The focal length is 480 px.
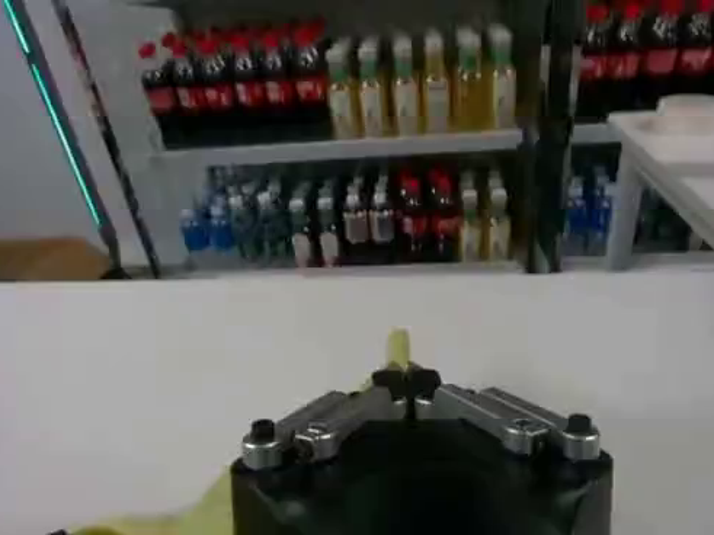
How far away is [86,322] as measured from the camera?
1.488 ft

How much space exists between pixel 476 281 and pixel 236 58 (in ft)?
2.964

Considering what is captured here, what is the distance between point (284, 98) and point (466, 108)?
40.8 cm

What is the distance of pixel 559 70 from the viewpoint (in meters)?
0.891

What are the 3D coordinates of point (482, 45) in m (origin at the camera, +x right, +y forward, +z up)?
(0.272, 1.032, 0.480)

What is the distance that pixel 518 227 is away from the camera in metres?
1.141

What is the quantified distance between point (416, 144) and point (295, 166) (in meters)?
0.433

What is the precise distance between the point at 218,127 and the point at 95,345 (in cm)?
87.5

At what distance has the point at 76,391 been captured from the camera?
1.212 feet

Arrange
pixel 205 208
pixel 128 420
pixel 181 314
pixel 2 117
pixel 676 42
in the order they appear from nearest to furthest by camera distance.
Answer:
pixel 128 420 < pixel 181 314 < pixel 676 42 < pixel 205 208 < pixel 2 117

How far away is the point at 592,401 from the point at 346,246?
3.261ft

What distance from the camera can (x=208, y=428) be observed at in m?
0.320

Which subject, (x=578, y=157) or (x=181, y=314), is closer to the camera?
(x=181, y=314)

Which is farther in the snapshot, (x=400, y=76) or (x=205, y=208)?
(x=205, y=208)

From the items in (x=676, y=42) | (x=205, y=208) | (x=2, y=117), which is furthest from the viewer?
(x=2, y=117)

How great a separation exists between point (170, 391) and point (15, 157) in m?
2.058

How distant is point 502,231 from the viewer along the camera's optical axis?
1.158m

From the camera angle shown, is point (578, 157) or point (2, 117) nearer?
point (578, 157)

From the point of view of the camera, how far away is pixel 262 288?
46.7cm

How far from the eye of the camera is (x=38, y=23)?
1.717 metres

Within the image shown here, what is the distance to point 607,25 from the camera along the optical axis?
95.8 cm

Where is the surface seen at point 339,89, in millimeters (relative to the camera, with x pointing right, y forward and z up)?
(-37, 1083, 395)

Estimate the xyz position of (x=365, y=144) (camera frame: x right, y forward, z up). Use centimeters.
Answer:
(2.2, 110.0, 27.8)
